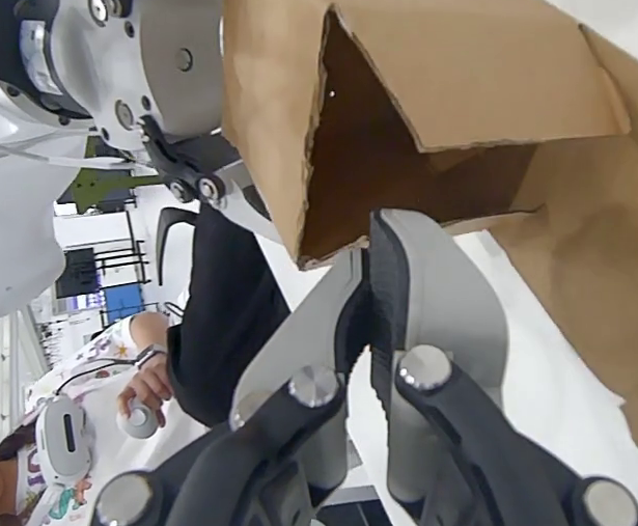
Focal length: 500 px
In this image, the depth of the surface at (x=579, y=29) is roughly 129 millimetres.
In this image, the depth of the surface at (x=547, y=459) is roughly 72 millimetres.
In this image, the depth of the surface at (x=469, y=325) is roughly 91 millimetres.
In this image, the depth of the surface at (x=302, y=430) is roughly 81 millimetres.
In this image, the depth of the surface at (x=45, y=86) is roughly 218 millimetres.
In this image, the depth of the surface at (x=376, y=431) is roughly 347 millimetres.
